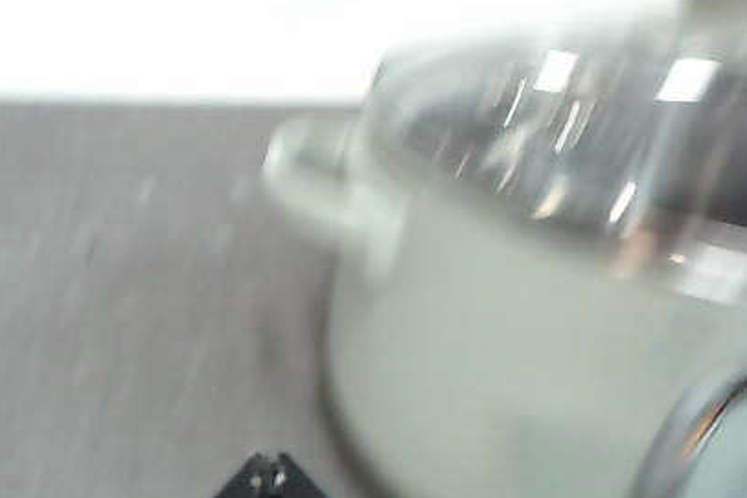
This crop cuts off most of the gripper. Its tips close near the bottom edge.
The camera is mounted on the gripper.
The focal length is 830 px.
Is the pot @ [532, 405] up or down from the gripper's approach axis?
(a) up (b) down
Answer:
(b) down
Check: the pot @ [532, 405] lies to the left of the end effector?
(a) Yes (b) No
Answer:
(b) No
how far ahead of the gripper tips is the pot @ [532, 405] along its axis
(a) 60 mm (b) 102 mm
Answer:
(b) 102 mm
